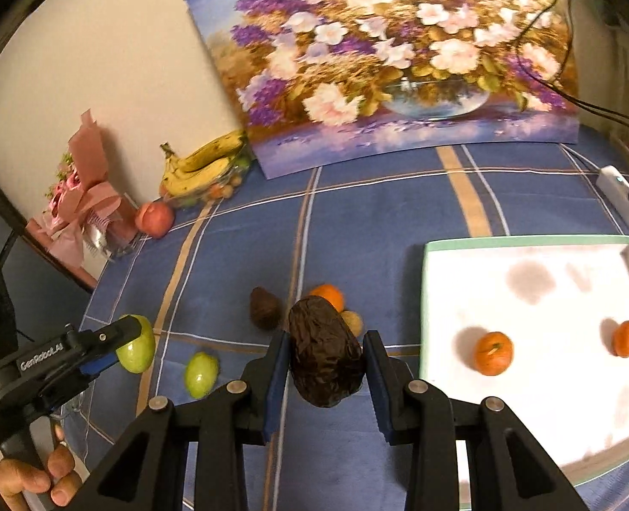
> distance camera the white tray at (427, 319)
[A] 5 cm
[B] 10 cm
[C] 20 cm
[C]
> how far the flower painting at (393, 63) from point (414, 278)
[A] 8 cm
[B] 30 cm
[C] 16 cm
[D] 4 cm
[B]
> Looking at this photo, what's the depth of the flower painting at (393, 63)?
[A] 44 cm
[B] 28 cm
[B]
> Point (281, 278) and the white tray at (427, 319): distance?
[A] 9 cm
[B] 17 cm
[B]
> Check whether the distance from the camera to the dark wrinkled fruit at (325, 353) is below 25 cm.
[A] Yes
[B] No
[A]
> Is point (281, 278) more remote from the camera than point (414, 278)?
[A] Yes
[B] No
[A]
